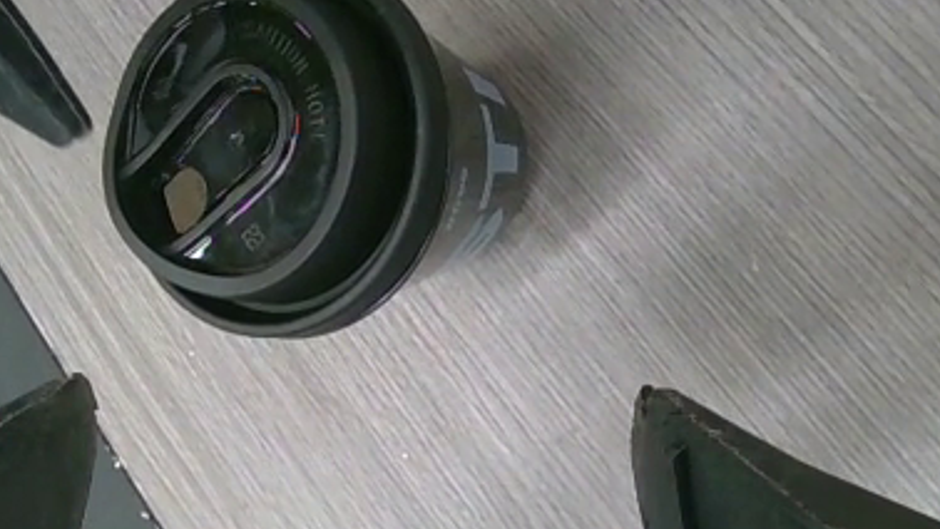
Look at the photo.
Q1. From the wrist camera, does the black cup show up left or right of the gripper?
A1. Left

Q2. gripper pushed 4 cm where it points... still short of the black cup?
A2. Yes

